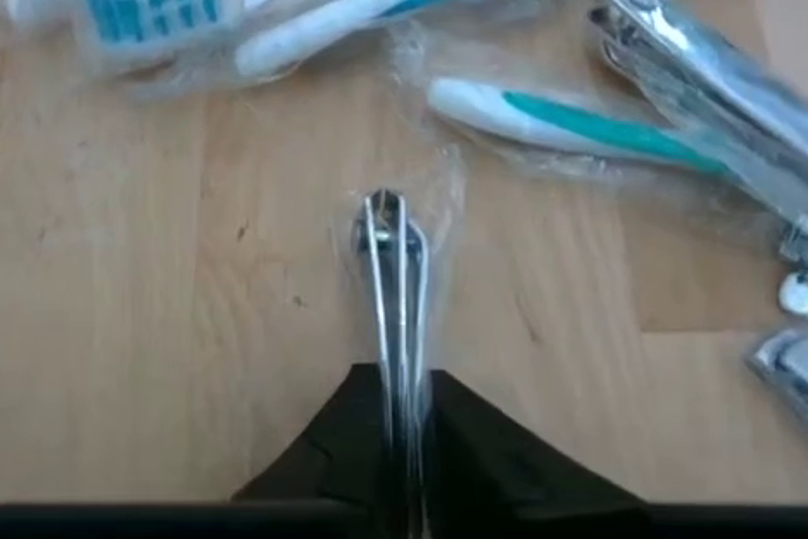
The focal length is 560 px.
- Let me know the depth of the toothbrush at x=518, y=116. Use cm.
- 12.2 cm
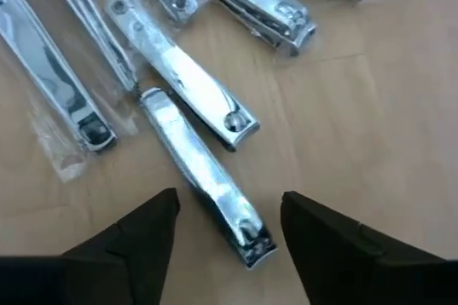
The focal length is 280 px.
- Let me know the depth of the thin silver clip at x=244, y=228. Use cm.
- 9.7 cm
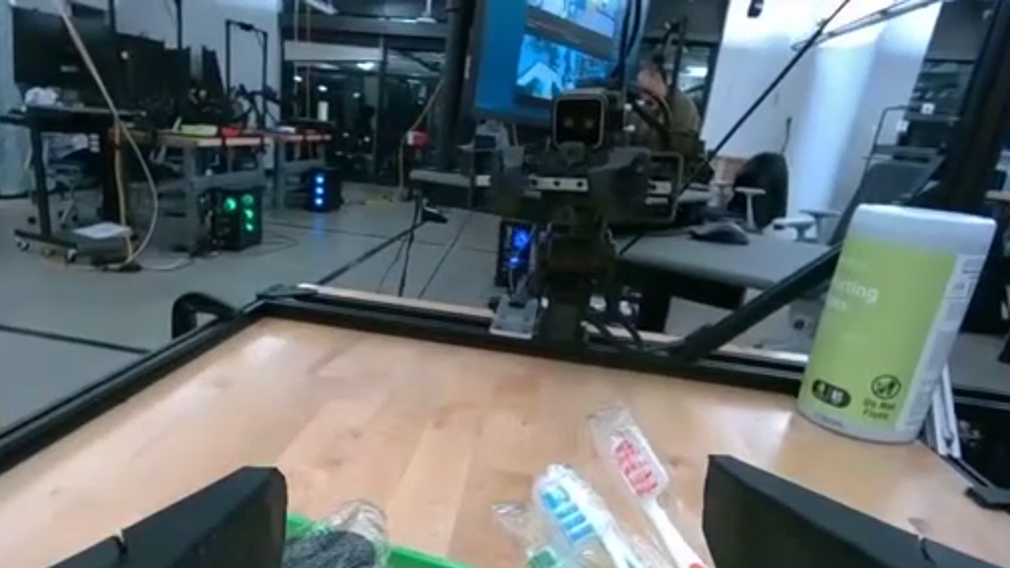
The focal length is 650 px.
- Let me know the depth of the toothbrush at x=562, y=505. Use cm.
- 28.6 cm
